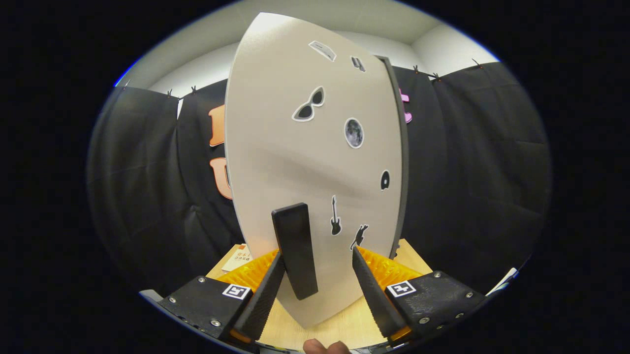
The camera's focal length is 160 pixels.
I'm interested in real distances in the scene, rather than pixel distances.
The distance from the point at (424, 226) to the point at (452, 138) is 66 cm.
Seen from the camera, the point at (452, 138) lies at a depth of 69 cm.
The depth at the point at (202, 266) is 72 cm.
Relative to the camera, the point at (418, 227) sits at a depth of 85 cm.
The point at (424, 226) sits 84 cm from the camera.
